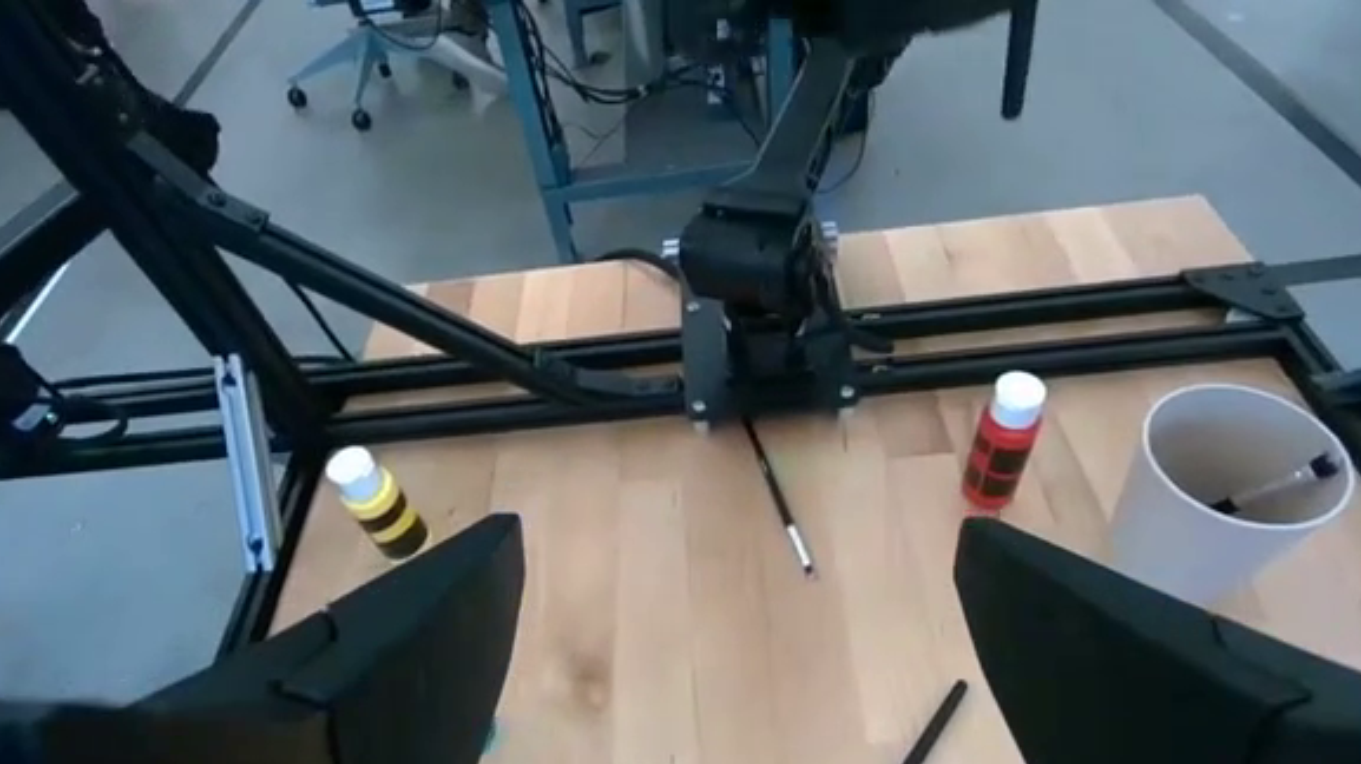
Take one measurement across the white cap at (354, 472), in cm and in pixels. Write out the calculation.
Actual size ≈ 3.4 cm
Edges: (338, 451), (372, 496)
Size in the image = sqrt((372 - 338)^2 + (496 - 451)^2) = 56 px
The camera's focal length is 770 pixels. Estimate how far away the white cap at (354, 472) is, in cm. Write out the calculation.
Distance from the camera = focal length * actual size / size in the image = 770 * 3.4 / 56 = 46.8 cm
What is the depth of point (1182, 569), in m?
0.394
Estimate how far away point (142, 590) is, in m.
1.528
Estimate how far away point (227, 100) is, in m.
3.017
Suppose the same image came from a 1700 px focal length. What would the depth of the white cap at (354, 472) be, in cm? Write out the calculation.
Distance from the camera = focal length * actual size / size in the image = 1700 * 3.4 / 56 = 103.2 cm
